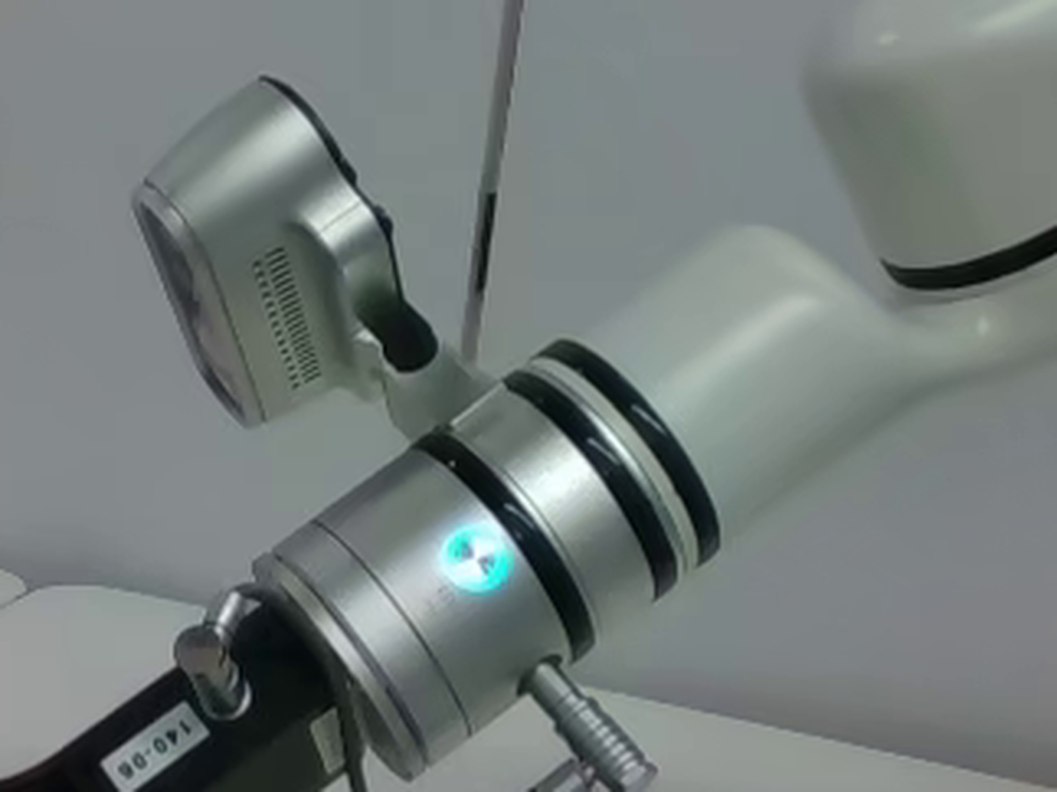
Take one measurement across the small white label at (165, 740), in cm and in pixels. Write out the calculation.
True size ≈ 2.3 cm
Edge pixels: (113, 781), (196, 717)
Apparent size = √((196 - 113)² + (781 - 717)²) = 105 px
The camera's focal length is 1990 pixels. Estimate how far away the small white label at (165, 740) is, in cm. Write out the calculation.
Distance from the camera = focal length × true size / apparent size = 1990 × 2.3 / 105 = 43.6 cm
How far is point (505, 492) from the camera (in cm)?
45.5
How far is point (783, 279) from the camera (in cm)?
47.9
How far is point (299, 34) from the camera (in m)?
0.836
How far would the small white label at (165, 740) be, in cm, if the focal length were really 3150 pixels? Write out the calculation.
Distance from the camera = focal length × true size / apparent size = 3150 × 2.3 / 105 = 69.0 cm
